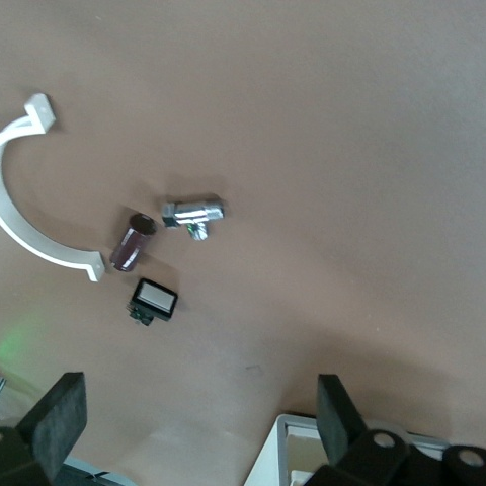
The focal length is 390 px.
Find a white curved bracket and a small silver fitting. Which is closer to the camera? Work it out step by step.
White curved bracket: at (38, 118), depth: about 32.7 cm
Small silver fitting: at (192, 215), depth: about 37.4 cm
Comparison: 32.7 < 37.4
Answer: white curved bracket
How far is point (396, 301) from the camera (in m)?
0.44
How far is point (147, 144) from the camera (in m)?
0.35
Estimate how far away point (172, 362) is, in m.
0.56
